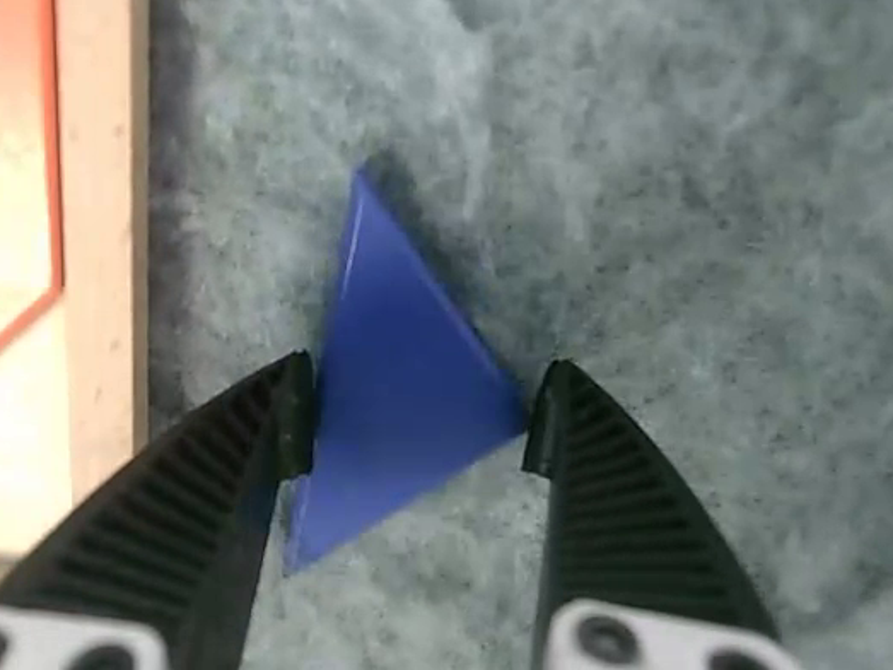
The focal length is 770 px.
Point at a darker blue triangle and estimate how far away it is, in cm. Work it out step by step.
Location: (402, 387)
Endpoints: (319, 370), (525, 411)
Size in pixels = sqrt((525 - 319)**2 + (411 - 370)**2) = 210 px
Actual size ~ 3.2 cm
Depth = focal length * actual size / size in pixels = 770 * 3.2 / 210 = 11.7 cm
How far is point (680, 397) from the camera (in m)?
0.126
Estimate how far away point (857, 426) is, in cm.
12.7
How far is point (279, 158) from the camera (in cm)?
11.4
